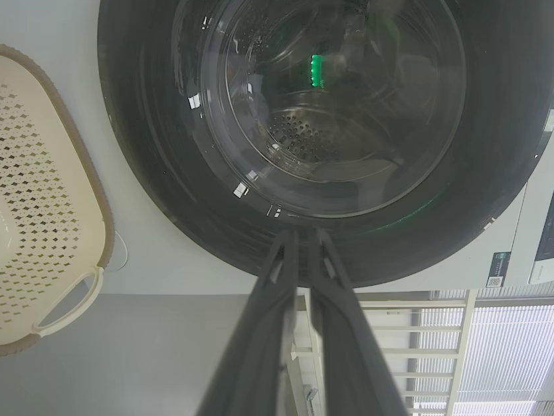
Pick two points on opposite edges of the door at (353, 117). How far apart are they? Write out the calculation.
Physical span ≈ 50.7 cm
Edge pixels: (109, 117), (547, 117)
Span in pixels = 547 - 109 = 438 px
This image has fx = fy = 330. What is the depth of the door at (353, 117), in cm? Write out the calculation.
Depth = focal length × physical span / span in pixels = 330 × 50.7 / 438 = 38.2 cm
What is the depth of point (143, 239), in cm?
50.7
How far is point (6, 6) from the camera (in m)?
0.38
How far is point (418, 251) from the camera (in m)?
0.42
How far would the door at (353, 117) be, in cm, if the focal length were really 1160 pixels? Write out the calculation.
Depth = focal length × physical span / span in pixels = 1160 × 50.7 / 438 = 134.3 cm
